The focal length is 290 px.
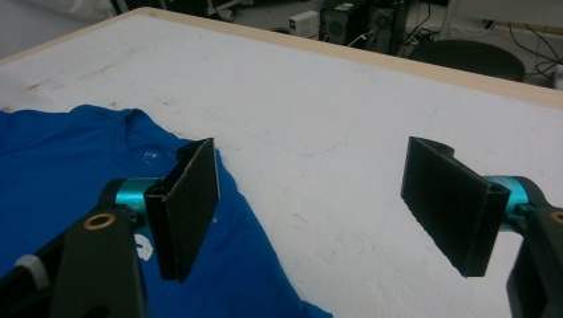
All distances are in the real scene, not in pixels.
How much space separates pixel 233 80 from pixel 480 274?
0.376 metres

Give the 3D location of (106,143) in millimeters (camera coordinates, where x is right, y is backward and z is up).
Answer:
(-194, -320, 17)

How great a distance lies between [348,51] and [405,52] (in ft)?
5.023

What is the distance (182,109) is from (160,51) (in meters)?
0.205

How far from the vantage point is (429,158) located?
0.297ft

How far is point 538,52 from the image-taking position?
165.3cm

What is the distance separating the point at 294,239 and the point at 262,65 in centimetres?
29.0

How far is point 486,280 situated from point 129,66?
0.523 metres

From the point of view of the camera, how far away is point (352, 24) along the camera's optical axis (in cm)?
150.8

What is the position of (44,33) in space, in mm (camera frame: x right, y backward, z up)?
(-1258, -1524, 665)

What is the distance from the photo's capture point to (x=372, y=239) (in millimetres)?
218

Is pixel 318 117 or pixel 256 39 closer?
pixel 318 117

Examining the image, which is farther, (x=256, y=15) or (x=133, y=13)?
(x=256, y=15)

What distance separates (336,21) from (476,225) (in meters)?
1.619

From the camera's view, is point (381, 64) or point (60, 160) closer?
point (60, 160)

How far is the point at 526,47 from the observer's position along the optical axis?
5.582 feet

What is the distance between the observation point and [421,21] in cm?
193.5

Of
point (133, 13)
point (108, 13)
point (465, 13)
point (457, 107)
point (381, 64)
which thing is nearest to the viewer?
point (457, 107)

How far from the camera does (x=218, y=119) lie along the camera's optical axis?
0.341 metres

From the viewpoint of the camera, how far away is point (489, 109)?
1.035 ft

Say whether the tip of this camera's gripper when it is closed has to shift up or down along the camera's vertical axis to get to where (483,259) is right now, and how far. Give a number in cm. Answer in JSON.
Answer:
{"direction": "down", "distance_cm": 2.0}

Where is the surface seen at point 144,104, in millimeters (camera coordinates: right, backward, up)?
(-181, -380, 72)

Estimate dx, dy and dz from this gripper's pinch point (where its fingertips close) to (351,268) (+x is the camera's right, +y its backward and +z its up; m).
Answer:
(0.041, -0.091, -0.071)

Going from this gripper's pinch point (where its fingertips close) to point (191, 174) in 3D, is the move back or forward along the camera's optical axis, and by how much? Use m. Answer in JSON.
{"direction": "back", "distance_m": 0.026}

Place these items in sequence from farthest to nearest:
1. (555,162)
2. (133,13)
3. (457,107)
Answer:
(133,13) > (457,107) > (555,162)

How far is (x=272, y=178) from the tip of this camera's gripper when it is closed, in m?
0.159

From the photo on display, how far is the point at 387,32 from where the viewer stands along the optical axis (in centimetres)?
156.7
